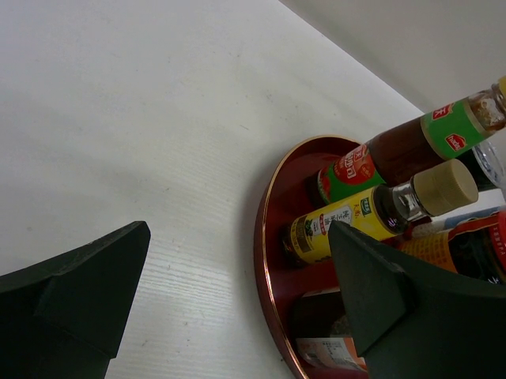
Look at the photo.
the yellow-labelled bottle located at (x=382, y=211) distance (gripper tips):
0.110 m.
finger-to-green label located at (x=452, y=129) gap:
0.182 m.
